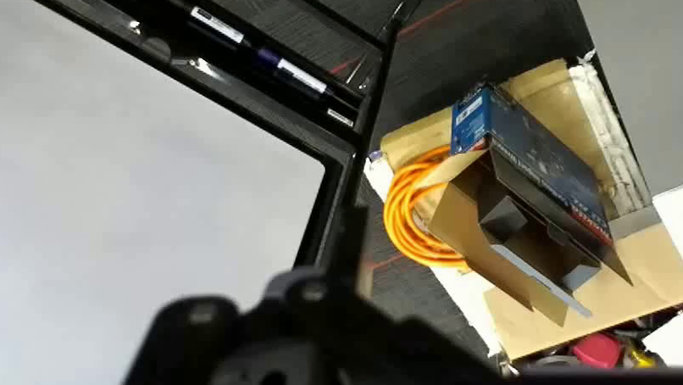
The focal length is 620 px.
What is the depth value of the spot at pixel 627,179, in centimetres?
About 143 cm
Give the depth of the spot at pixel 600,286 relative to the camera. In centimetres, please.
About 125 cm
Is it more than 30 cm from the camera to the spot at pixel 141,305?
Yep
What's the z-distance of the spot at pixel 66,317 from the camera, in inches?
About 22 in
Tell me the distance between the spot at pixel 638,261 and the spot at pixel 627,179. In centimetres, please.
About 28 cm
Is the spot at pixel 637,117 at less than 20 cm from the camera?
Nope
